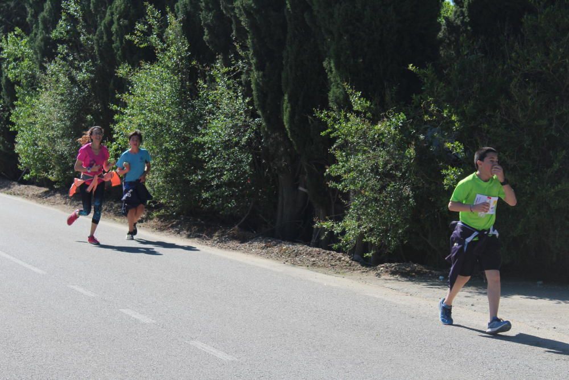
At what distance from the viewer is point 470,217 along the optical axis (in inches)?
264

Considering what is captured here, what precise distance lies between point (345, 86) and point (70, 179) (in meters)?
14.2

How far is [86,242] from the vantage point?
40.3 ft

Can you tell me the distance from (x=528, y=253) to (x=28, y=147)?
1884 centimetres

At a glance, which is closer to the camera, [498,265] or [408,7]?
[498,265]

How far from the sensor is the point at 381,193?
31.9 ft

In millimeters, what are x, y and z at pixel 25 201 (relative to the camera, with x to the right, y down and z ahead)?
(-8308, 383, 21719)

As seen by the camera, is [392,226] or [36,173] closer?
[392,226]

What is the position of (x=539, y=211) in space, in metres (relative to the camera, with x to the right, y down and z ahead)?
(3.19, 0.27, 8.46)

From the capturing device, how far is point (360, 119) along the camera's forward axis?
973 cm

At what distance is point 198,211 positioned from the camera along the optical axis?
15.2 metres

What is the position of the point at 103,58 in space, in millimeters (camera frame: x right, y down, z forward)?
(-5391, -3905, 20219)

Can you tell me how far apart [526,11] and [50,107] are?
53.1 feet

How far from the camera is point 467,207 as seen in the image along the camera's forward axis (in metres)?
6.59

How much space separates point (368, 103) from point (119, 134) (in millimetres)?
8691

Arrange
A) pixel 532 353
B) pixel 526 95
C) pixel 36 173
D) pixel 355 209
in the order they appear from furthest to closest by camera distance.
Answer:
pixel 36 173 → pixel 355 209 → pixel 526 95 → pixel 532 353

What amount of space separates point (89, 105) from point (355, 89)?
42.2 feet

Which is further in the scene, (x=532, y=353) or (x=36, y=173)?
(x=36, y=173)

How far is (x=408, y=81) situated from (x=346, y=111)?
3.44 feet

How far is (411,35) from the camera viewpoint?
1009 cm

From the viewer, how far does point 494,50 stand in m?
9.58

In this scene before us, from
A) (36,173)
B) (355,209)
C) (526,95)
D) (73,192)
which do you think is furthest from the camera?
(36,173)

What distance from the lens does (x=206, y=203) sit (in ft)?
48.1
